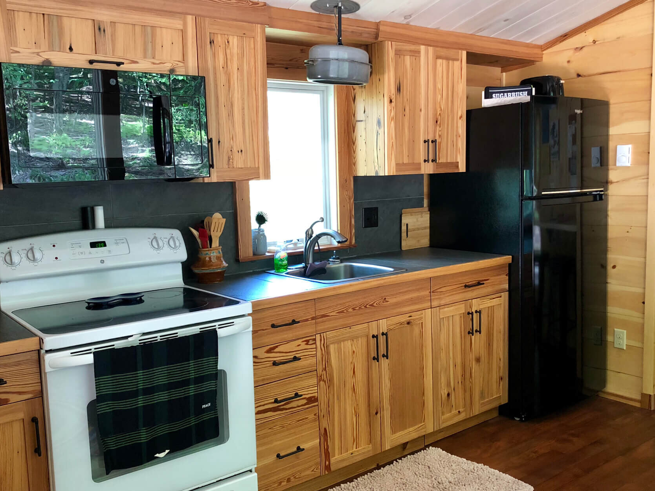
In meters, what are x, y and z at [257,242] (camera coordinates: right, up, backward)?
(-0.35, 0.01, -2.95)

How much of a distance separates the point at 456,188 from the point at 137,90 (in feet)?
6.35

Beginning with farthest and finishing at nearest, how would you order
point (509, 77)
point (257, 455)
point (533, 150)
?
point (509, 77) → point (533, 150) → point (257, 455)

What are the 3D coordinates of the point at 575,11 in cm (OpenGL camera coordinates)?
(136, 128, -328)

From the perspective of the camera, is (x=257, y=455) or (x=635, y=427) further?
(x=635, y=427)

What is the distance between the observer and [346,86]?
323 centimetres

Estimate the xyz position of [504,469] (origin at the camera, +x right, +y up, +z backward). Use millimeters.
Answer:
(799, -1011, -2701)

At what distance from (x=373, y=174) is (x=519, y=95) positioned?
0.87 metres

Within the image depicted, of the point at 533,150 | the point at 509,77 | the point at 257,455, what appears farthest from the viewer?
the point at 509,77

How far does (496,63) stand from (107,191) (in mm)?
2502

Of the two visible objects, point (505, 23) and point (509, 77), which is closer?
point (505, 23)

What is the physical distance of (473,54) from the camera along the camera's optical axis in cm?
346

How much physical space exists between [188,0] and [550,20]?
2.07 m

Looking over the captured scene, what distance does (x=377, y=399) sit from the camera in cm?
270

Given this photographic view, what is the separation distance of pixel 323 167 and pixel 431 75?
744mm

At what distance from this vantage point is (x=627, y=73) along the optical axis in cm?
330

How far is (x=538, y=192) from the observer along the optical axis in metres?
3.08

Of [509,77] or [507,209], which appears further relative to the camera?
[509,77]

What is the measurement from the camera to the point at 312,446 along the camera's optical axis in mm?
2484

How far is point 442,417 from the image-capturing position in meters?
2.97

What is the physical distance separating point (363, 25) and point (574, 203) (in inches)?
58.2

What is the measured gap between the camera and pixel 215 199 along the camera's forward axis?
9.18 ft

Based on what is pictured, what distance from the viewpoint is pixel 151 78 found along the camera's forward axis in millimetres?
2176
